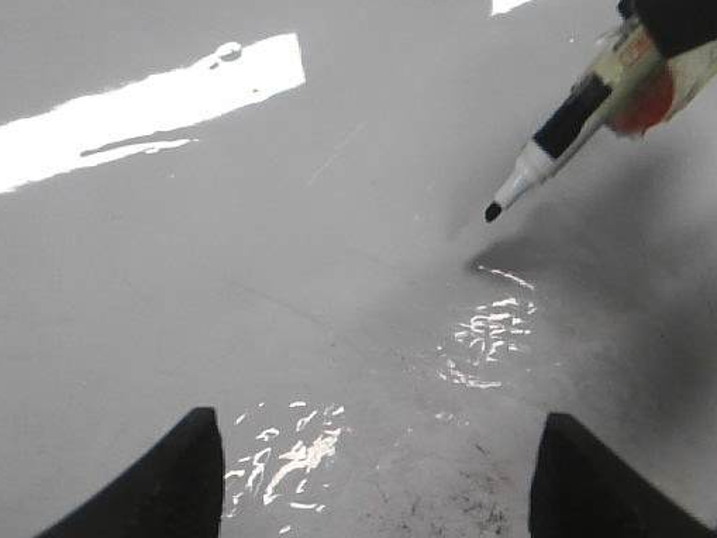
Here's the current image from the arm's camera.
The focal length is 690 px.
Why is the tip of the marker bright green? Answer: It isn't green; the tip is black.
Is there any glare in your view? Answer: Yes, bright reflections show on the glossy surface, including a long white streak at the upper left.
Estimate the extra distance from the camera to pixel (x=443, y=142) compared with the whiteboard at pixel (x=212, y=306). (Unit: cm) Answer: With the whiteboard at pixel (x=212, y=306) set to zero depth, pixel (x=443, y=142) sits at 5.6 centimetres.
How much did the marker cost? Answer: I can't tell from the photo.
